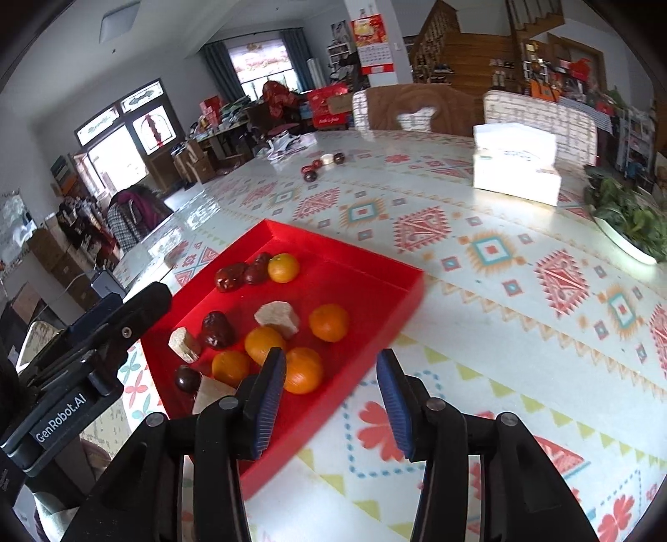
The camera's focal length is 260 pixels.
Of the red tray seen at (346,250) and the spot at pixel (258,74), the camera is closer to the red tray seen at (346,250).
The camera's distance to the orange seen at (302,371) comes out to 175 millimetres.
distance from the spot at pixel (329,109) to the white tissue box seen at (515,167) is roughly 2685 millimetres
